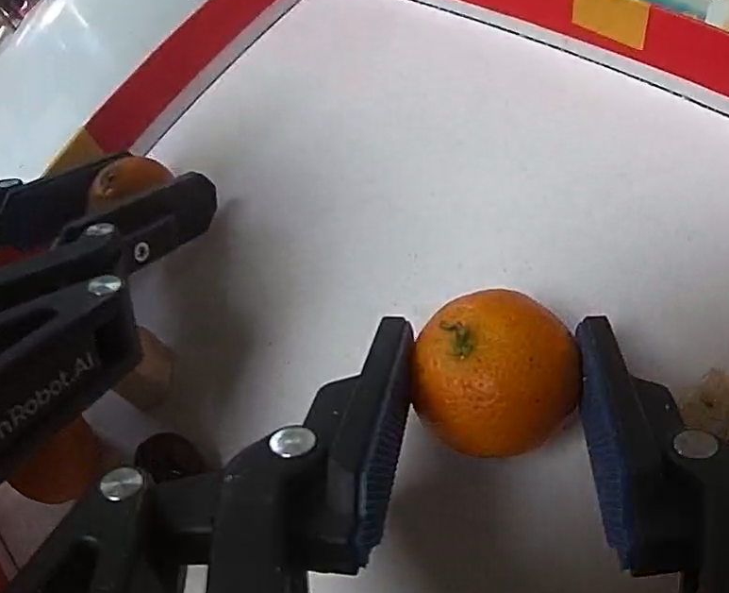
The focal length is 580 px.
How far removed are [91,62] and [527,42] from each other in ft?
7.704

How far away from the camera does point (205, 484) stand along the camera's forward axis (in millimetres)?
85

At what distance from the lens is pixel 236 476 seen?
0.080m

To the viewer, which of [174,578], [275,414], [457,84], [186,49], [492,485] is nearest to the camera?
[174,578]

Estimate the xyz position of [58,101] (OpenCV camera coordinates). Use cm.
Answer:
(-124.8, -68.4, 198.5)

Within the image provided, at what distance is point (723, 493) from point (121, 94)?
8.28 inches

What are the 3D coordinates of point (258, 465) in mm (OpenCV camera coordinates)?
(-16, 25, 82)

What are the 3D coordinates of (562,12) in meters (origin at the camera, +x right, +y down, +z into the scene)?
(0.058, -0.085, 0.153)

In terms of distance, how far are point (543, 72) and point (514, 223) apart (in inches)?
2.13

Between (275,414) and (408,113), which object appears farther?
(408,113)

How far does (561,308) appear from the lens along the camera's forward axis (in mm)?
134

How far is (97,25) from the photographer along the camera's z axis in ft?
7.190

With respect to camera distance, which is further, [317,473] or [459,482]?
[459,482]

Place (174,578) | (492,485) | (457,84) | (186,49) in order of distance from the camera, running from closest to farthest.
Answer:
(174,578), (492,485), (457,84), (186,49)

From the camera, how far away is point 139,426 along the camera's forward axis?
0.161 m

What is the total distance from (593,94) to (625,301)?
66 millimetres

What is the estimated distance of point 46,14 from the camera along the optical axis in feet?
8.534

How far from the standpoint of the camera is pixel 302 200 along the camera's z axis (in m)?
0.173

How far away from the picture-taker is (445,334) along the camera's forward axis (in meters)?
0.110

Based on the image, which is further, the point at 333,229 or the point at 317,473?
the point at 333,229

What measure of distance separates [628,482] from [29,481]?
14.8 centimetres

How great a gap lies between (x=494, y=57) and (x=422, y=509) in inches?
5.36

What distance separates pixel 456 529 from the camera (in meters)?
0.123
